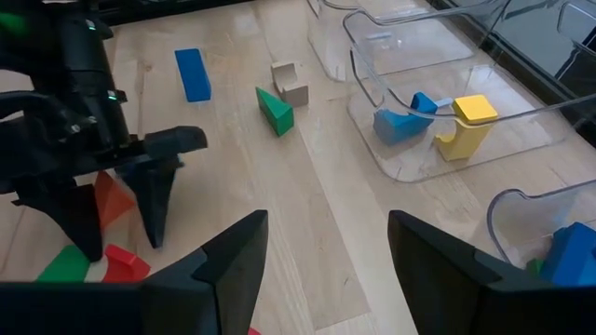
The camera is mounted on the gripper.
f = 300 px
What up/down adjustment of the end effector, in its own frame, centers it on the red block at <128, 269>? Measure in inches. Roughly is fine. down 4
Give me the side offset to the red block at <128, 269>, measured from the fingertips. Measure in inches. Roughly is fine. left 6
I'm trying to aim at the blue block at <191, 66> — tell me the sideways and up/down shift. Measure in inches. Roughly is fine. left 6; up 2
Is the yellow block at <458, 144> leftward or rightward of the gripper? right
What is the current distance between the fingertips and the wooden block at <277, 111>? Measure in inches. Roughly is fine. 10
would 20in of forward travel leave the gripper short of the yellow block at <458, 144>
Reply YES or NO. NO
Depth to the blue block at <191, 66>, please. Measure in inches. Roughly is fine. 15
Please estimate how far the red block at <128, 269> lies ahead of the gripper tips along its pointing axis. Measure in inches. Roughly is fine. 4
